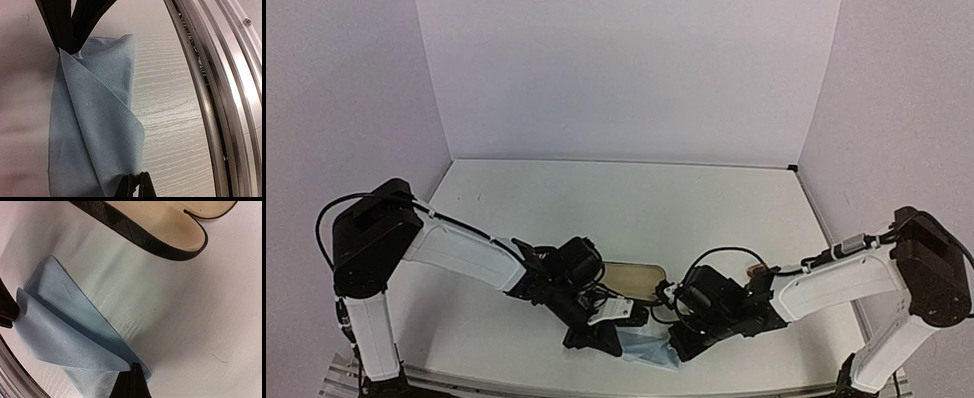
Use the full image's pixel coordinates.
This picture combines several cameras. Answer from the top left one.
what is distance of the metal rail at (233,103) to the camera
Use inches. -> 5.2 in
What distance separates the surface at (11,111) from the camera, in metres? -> 0.111 m
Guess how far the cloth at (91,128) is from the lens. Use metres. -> 0.112 m
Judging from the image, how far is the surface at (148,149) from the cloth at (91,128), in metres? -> 0.045 m
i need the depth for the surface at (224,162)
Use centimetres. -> 12.8 cm
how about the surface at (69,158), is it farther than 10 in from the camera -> no
